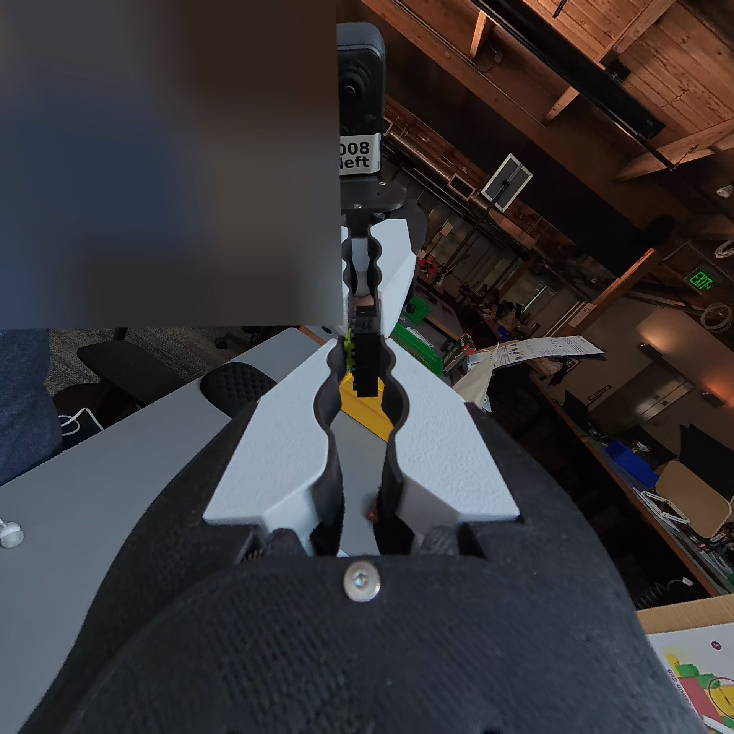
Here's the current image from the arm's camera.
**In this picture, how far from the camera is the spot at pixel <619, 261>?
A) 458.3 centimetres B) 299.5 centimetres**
A) 458.3 centimetres

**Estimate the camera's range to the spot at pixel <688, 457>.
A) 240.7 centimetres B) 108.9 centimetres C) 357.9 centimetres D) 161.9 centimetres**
D) 161.9 centimetres

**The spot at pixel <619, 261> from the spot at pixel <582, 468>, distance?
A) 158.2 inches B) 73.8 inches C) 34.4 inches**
A) 158.2 inches

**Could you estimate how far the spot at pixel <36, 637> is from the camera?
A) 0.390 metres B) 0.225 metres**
B) 0.225 metres

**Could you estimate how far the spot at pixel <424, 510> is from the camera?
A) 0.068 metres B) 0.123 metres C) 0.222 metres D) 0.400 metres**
A) 0.068 metres

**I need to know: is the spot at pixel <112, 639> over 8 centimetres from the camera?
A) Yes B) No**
B) No

